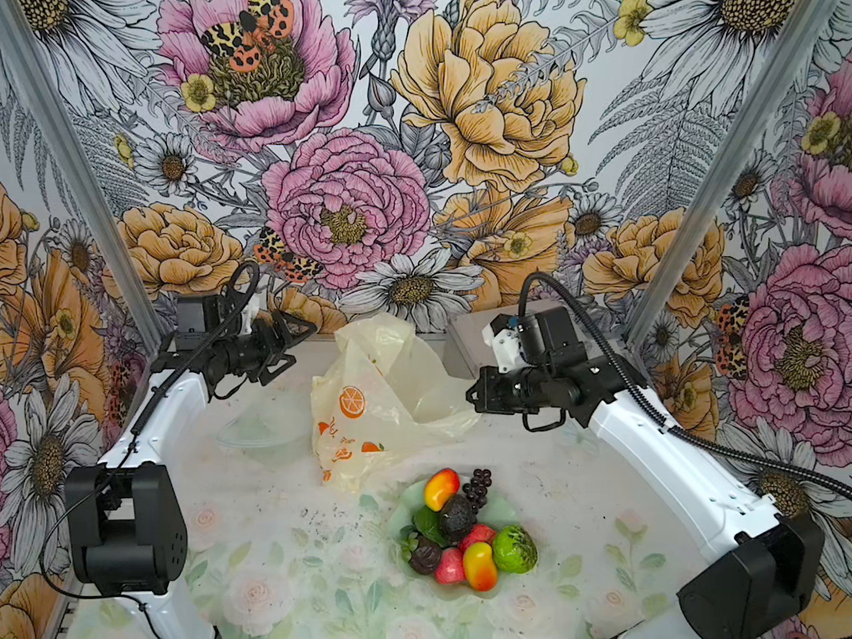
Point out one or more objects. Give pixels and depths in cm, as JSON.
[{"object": "green leaf fruit", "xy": [427, 522], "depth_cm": 86.4}, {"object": "pink red peach", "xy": [450, 570], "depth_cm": 81.4}, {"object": "dark purple grape bunch", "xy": [476, 490], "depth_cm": 90.5}, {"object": "dark avocado", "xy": [459, 514], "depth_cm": 83.0}, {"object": "dark brown mangosteen", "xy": [426, 558], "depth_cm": 80.8}]
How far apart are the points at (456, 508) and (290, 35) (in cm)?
81.3
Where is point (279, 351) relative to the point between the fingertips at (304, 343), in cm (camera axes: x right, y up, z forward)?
-2.4, -2.0, -9.6
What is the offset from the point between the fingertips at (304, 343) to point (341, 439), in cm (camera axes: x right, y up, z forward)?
6.5, -17.0, 1.5
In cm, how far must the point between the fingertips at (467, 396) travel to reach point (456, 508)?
18.9
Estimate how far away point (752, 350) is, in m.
0.900
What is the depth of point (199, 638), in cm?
63.5
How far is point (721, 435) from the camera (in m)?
0.982
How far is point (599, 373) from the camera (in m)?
0.561
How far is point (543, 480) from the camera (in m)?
0.990
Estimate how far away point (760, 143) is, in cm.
88.2
